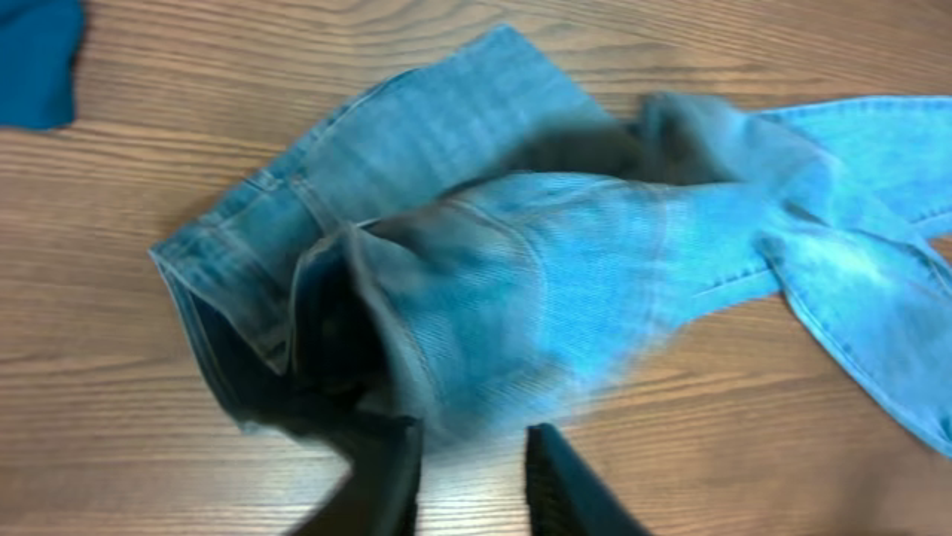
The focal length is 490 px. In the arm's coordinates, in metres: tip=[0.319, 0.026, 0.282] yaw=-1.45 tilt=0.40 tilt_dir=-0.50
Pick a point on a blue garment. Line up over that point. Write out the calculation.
Blue garment: pixel (27, 76)
Going straight down, the gripper lands at: (390, 262)
Error right in the picture ~ -0.214 m
Error up in the picture ~ 0.120 m
Picture right, in the arm's axes = (cos(yaw), sin(yaw)) = (cos(-1.45), sin(-1.45)) = (0.121, -0.993)
Picture up, in the arm's axes = (-sin(yaw), cos(yaw)) = (0.993, 0.121)
Move = error right * picture right + error up * picture up = -0.214 * (0.121, -0.993) + 0.120 * (0.993, 0.121) = (0.093, 0.227) m
Goal = tip + move = (0.319, 0.026) + (0.093, 0.227) = (0.412, 0.253) m
Length of the move = sqrt(0.093**2 + 0.227**2) = 0.245 m
Lined up before moving (within 0.02 m)? 0.245 >= 0.02, so no
